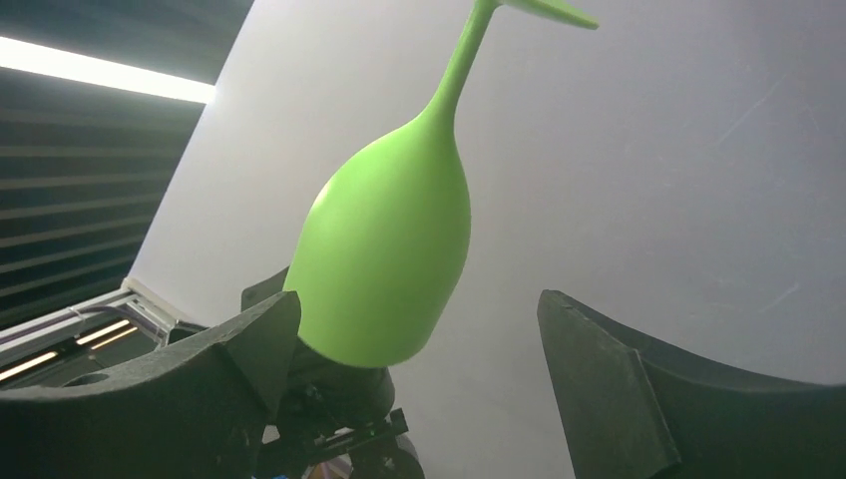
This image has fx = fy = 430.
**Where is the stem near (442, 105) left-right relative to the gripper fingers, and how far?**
right by 0.010 m

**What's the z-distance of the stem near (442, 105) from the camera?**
0.166 m

